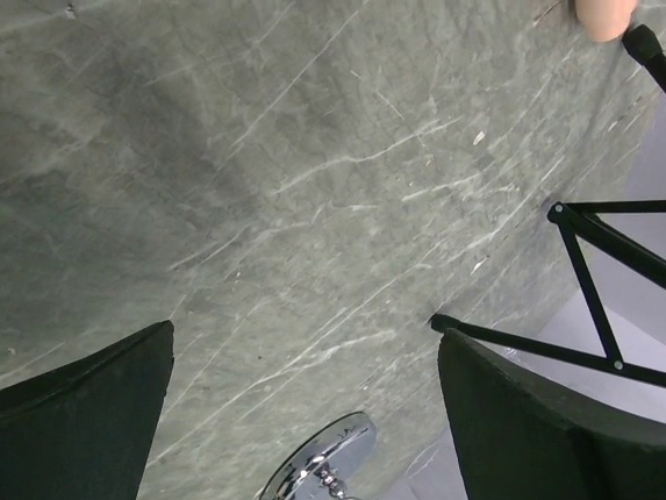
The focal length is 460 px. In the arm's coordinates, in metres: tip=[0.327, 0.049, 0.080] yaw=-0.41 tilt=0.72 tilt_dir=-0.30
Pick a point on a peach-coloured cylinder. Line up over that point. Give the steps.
Peach-coloured cylinder: pixel (604, 18)
Where the gripper would land: (196, 228)
Gap right in the image ≈ 0.252 m
Gap up in the image ≈ 0.040 m
Image right, in the arm's axes = (cos(yaw), sin(yaw)) = (cos(-0.41), sin(-0.41)) = (0.917, -0.399)
Image up, in the arm's axes = (-sin(yaw), cos(yaw)) = (0.399, 0.917)
Move = gap right · image right + gap up · image up = 0.252 · (0.917, -0.399) + 0.040 · (0.399, 0.917) = (0.247, -0.064) m
Target = tip + move = (0.327, 0.049) + (0.247, -0.064) = (0.574, -0.015) m
Length of the move = √(0.247² + (-0.064)²) = 0.255 m
Already lined up (within 0.02 m)? 0.255 ≥ 0.02, so no
